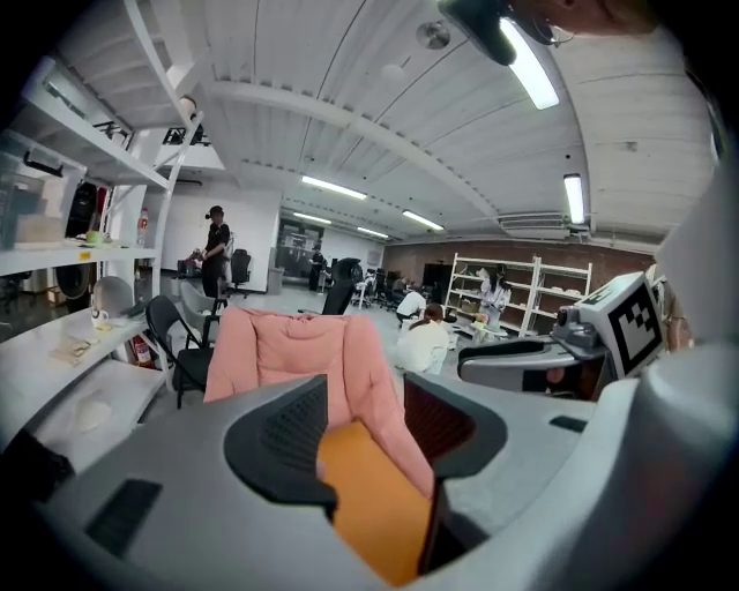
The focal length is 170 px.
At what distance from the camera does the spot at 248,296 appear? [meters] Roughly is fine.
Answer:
3.86 meters
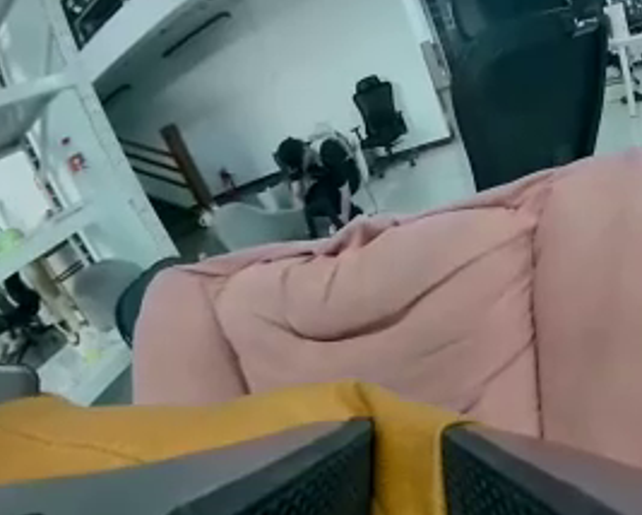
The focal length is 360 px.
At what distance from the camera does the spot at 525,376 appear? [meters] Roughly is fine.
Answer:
0.29 meters
